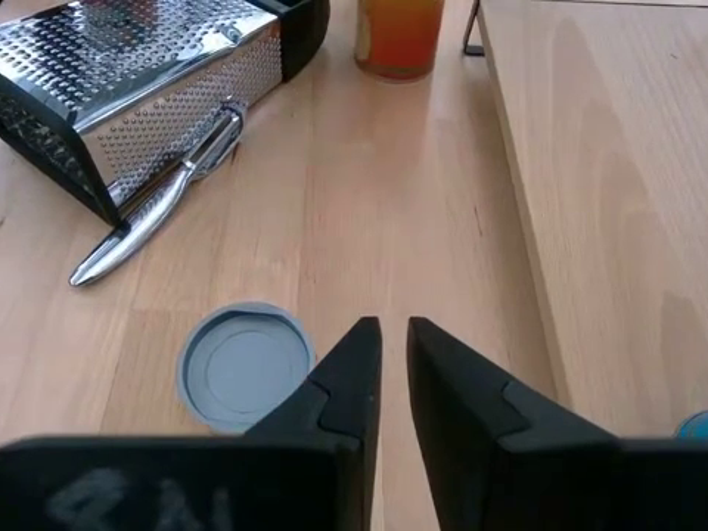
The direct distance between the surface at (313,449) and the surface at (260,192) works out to 0.298m.
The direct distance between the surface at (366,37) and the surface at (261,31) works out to 0.081m.
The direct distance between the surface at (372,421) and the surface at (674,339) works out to 0.212m.
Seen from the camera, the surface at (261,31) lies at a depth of 0.323m.
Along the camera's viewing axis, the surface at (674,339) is 0.225m out.
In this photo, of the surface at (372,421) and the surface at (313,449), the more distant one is the surface at (372,421).
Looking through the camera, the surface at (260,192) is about 0.320m away.
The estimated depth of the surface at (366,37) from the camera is 0.359m.
